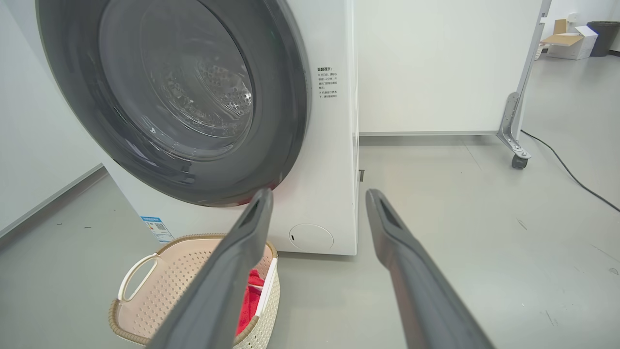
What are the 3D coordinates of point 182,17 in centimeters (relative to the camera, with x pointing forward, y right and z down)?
(34.5, -18.7, -23.2)

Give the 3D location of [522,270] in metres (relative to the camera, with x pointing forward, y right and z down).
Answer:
(0.503, 0.472, 0.214)

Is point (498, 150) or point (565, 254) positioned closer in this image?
point (565, 254)

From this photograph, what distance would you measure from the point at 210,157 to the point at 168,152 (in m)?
0.094

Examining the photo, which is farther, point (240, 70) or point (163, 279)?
point (163, 279)

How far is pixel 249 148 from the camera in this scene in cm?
39.5

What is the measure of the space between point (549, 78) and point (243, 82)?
2116mm

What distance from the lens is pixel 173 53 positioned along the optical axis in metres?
0.388

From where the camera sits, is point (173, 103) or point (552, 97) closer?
point (173, 103)

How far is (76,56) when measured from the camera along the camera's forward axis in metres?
0.378

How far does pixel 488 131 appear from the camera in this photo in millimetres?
892

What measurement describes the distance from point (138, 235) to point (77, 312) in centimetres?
24.3

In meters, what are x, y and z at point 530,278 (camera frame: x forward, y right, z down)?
(0.483, 0.473, 0.224)

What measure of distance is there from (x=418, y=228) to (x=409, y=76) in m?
0.532

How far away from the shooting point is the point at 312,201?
1.554 feet

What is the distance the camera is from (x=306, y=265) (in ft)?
1.894

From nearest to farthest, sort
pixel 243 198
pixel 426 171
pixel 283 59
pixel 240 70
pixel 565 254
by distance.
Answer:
pixel 283 59 < pixel 240 70 < pixel 243 198 < pixel 565 254 < pixel 426 171

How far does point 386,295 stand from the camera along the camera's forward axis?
1.622 ft

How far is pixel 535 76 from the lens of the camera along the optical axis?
61.99 inches

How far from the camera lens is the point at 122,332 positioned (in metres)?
0.354

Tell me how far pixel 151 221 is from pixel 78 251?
352 millimetres

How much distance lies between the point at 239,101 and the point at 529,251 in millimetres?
720

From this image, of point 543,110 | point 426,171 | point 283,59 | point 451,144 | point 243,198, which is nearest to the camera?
point 283,59
